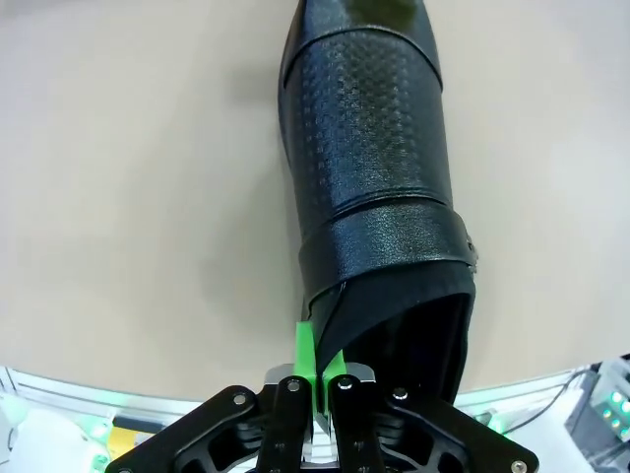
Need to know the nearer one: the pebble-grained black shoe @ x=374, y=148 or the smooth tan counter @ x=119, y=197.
The pebble-grained black shoe is nearer.

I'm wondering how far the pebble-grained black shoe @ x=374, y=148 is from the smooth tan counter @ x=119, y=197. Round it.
Somewhere around 6 in.

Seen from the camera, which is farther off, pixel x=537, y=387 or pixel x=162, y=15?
The more distant is pixel x=537, y=387.

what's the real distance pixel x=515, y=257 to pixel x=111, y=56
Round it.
I get 12 in.

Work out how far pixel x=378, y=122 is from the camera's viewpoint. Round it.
Looks like 5 in.

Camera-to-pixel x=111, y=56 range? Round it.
Depth: 6 in.

